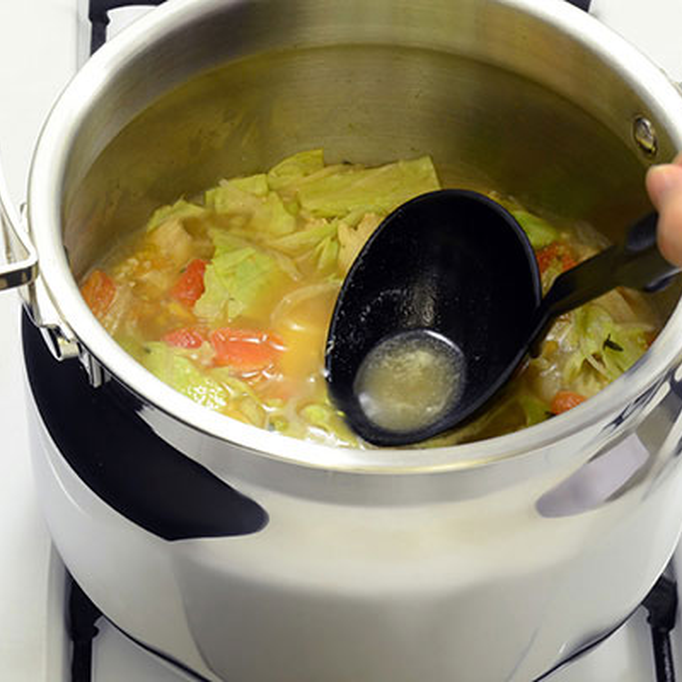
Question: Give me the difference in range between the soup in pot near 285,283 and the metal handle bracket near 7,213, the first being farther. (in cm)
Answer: 17.0 centimeters

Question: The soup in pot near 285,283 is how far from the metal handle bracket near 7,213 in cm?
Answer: 18.6 centimeters

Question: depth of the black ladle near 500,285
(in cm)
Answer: 71.3 centimeters

